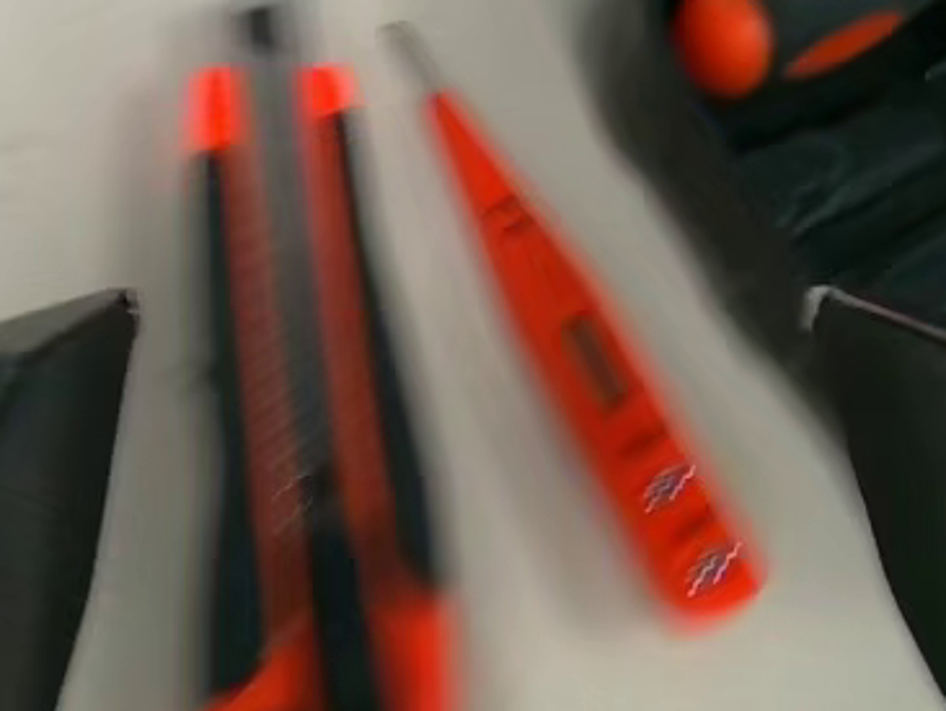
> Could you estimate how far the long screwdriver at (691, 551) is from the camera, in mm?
160 millimetres
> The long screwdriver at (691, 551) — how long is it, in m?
0.116 metres
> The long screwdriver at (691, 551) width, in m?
0.016 metres
